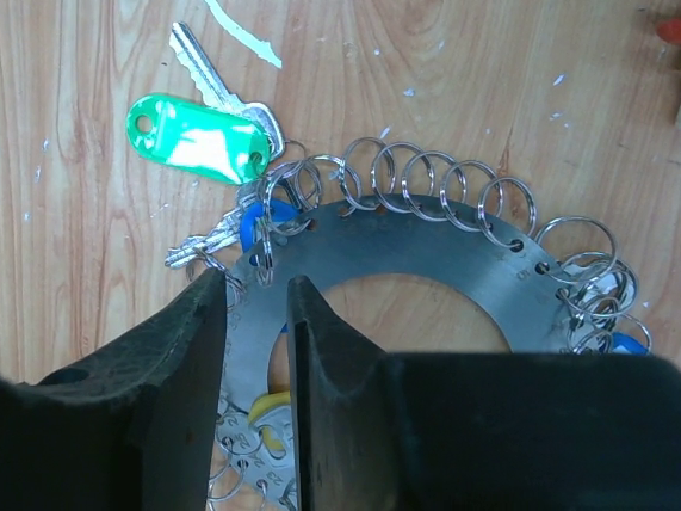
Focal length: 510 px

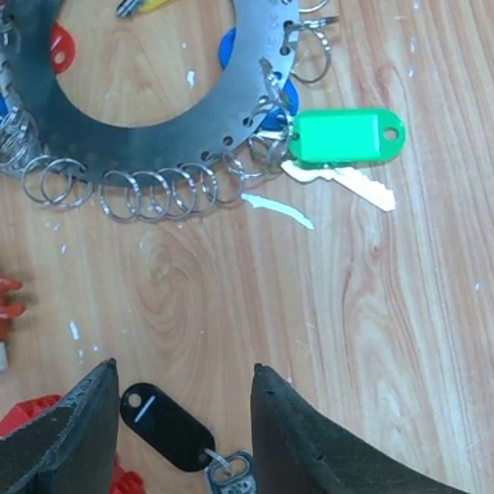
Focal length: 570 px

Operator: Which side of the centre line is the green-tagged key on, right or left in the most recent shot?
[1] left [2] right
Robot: 2
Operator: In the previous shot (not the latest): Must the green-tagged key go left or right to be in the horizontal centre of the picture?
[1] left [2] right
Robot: 2
